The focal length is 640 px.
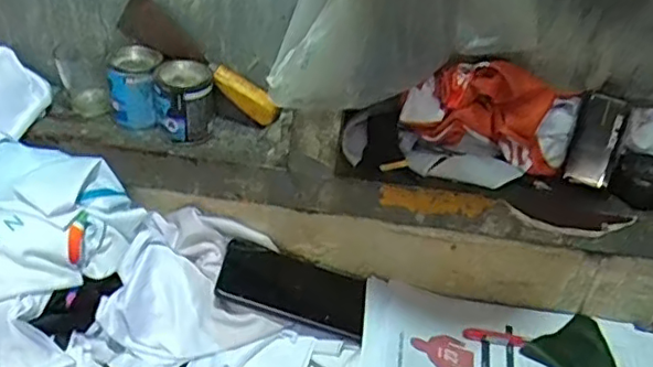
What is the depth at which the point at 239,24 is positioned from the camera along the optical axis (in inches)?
23.01

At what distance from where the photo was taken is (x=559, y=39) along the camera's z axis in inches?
22.79

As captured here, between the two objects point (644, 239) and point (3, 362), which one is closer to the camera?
point (3, 362)

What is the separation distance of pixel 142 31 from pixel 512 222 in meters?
0.39

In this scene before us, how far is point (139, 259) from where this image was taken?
624 millimetres

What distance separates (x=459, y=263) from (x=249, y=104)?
0.874 feet

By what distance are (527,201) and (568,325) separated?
0.15 metres

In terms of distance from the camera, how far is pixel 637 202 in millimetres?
591

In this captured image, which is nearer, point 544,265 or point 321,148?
point 321,148

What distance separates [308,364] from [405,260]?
0.482 feet

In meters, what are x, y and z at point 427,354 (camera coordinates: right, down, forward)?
(0.094, 0.160, 0.596)

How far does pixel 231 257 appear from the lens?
649mm

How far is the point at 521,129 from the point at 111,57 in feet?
1.28

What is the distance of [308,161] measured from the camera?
58.2cm

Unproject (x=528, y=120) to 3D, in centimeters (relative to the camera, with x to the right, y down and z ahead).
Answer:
(19.1, -5.9, 60.2)

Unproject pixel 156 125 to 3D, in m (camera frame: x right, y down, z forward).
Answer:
(-0.161, -0.055, 0.605)

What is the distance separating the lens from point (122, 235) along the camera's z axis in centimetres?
61.0

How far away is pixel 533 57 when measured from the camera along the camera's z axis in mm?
607

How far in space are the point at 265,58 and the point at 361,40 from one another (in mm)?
134

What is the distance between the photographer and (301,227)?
641mm

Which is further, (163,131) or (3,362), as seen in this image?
(163,131)
